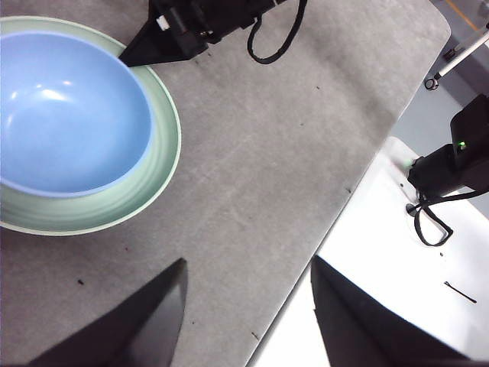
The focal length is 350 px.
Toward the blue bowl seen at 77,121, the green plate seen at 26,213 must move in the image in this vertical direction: up.
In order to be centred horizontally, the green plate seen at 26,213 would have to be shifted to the right.
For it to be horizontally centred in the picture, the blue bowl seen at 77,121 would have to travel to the right.
